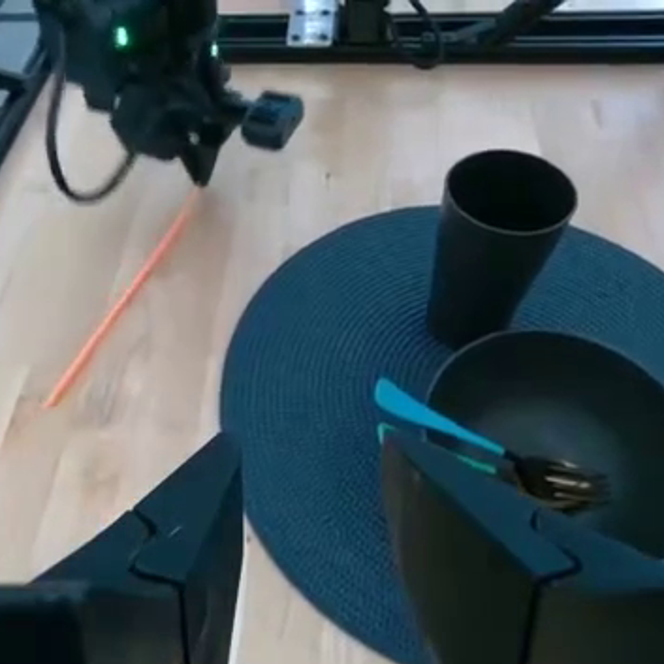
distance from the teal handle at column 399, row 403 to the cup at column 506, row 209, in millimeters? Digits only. 168
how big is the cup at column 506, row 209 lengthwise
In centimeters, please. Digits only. 13.9
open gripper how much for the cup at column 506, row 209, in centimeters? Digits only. 6.8
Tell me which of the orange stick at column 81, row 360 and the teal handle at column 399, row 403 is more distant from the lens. orange stick
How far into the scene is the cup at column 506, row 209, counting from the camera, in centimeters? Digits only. 40.6
